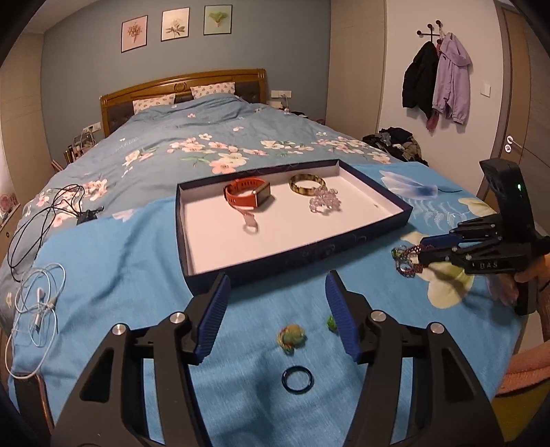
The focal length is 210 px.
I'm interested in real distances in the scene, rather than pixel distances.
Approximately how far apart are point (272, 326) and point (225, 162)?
1.639ft

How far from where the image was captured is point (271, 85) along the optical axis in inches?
80.41

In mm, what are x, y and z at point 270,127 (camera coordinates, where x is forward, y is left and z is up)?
(1122, 43, 539)

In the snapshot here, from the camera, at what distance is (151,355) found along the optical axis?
0.199 feet

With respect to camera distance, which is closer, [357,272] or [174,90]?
[357,272]

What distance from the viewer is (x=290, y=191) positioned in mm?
339

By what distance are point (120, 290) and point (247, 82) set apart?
226.6cm

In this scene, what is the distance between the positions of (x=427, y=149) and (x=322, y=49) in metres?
1.755

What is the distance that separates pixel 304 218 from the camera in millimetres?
280

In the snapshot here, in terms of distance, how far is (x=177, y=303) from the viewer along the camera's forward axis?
170 mm

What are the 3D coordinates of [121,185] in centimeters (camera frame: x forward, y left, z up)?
(47.0, 43.6, 10.1)

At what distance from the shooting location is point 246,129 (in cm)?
107.8

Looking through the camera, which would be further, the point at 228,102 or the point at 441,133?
the point at 228,102

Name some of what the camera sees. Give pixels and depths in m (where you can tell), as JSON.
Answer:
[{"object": "small pink ring", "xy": [250, 225]}, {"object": "dark blue ring", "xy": [298, 378]}, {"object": "orange watch", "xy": [245, 194]}, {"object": "blue floral bedspread", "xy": [137, 275], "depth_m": 0.188}, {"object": "black cable", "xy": [44, 220]}, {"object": "yellow-green ring", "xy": [291, 339]}]

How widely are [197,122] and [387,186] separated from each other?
1.229 m

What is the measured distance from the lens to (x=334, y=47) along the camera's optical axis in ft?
6.104

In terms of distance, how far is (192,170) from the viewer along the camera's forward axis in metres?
0.509

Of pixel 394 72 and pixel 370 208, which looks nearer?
pixel 370 208
